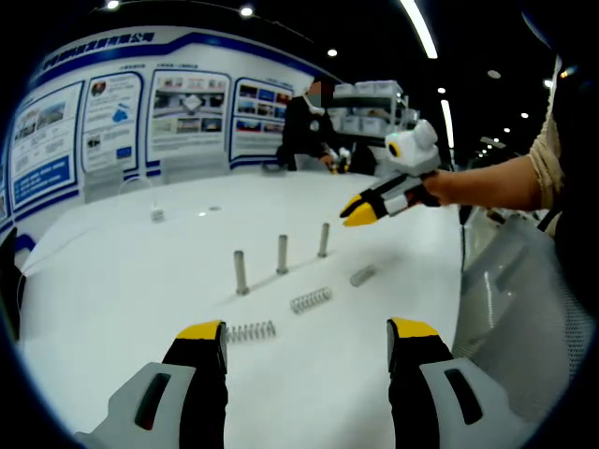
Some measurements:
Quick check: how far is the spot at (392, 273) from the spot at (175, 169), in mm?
1103 millimetres.
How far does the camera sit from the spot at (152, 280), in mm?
221 millimetres.
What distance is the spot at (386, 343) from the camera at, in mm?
173 millimetres.
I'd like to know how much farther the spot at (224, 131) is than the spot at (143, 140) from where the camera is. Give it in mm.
633 millimetres.
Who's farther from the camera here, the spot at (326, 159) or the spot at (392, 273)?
The spot at (326, 159).
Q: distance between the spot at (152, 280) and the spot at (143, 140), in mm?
2029 millimetres.
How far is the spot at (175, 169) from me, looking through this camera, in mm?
887 millimetres.
